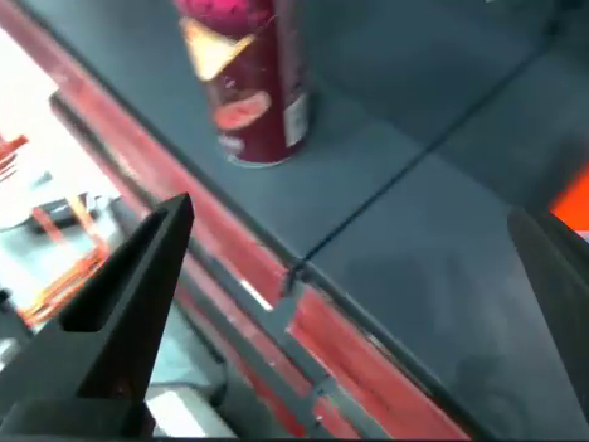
Tell me the distance from the viewpoint to the standing can @ (244, 77). (in inches) Format: JSON
Answer: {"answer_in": 9.0}
How far back from the lens is the surface at (325, 113), in inches? Format: JSON
Answer: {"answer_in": 12.4}
What's the distance to the surface at (48, 224) from the camera position, in inches? Format: JSON
Answer: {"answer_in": 57.4}
